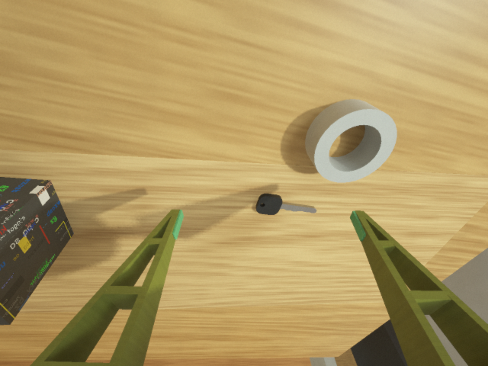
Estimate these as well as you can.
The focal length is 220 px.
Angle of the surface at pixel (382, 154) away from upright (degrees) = 89
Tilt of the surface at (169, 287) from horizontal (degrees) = 0
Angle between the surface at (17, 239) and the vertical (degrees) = 0
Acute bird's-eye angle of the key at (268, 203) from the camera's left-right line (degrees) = 14
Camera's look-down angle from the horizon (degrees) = 53
